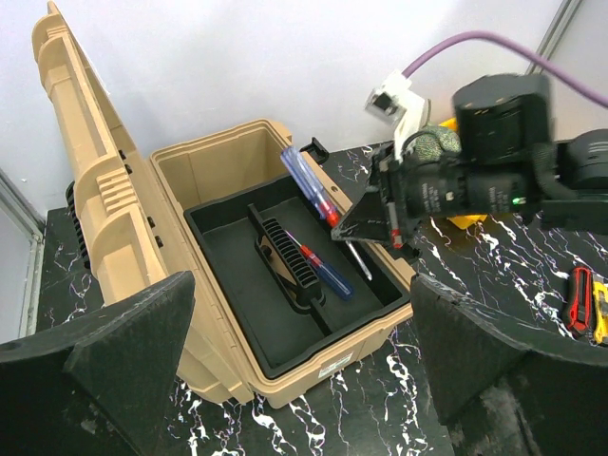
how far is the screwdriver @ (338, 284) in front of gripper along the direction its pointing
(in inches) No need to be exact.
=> 8 inches
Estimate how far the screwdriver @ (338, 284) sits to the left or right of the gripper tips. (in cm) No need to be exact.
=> 5 centimeters to the right
